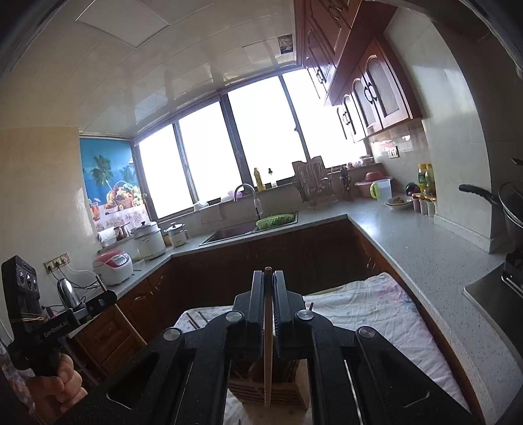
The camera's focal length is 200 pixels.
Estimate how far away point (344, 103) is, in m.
1.291
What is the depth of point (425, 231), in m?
0.629
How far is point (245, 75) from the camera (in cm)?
165.9
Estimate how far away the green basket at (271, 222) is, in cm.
152.3
